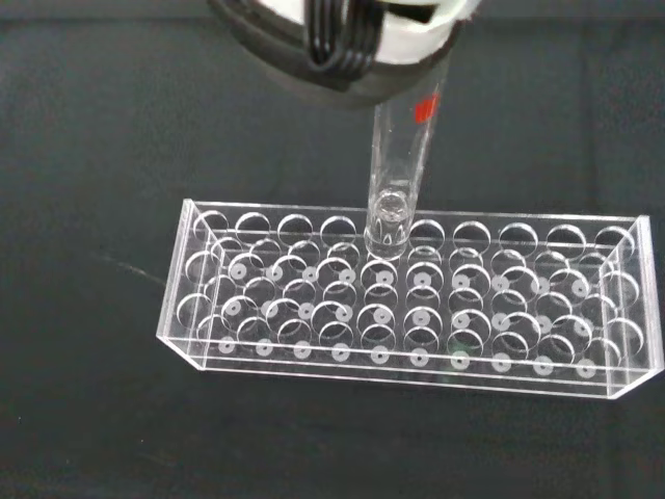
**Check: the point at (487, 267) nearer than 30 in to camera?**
Yes

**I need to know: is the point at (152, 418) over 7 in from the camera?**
Yes

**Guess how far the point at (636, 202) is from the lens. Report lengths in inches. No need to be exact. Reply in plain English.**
The point at (636, 202) sits 16 in from the camera.

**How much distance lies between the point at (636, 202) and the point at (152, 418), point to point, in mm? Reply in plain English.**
distance from the point at (636, 202) to the point at (152, 418) is roughly 331 mm

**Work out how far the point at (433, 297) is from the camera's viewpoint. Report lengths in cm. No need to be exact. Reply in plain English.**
From the viewpoint of this photo, the point at (433, 297) is 39 cm away.

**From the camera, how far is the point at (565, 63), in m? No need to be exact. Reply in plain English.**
The distance from the camera to the point at (565, 63) is 0.46 m.

